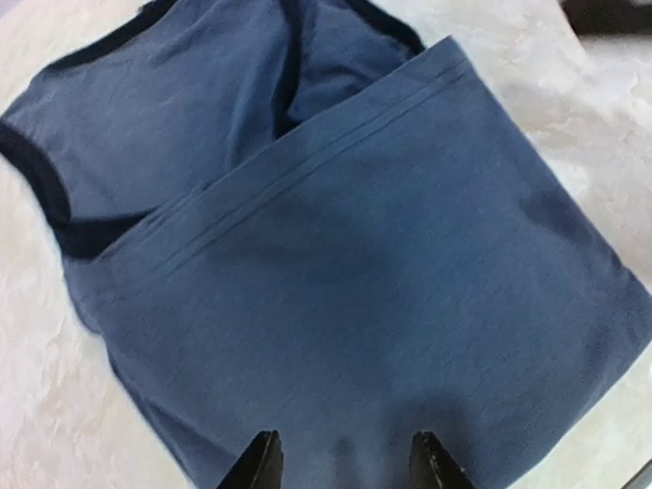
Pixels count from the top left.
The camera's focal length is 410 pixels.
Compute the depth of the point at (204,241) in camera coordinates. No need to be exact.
Around 0.22m
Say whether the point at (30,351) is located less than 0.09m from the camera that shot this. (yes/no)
No
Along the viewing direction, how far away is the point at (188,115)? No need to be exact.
Around 0.25m
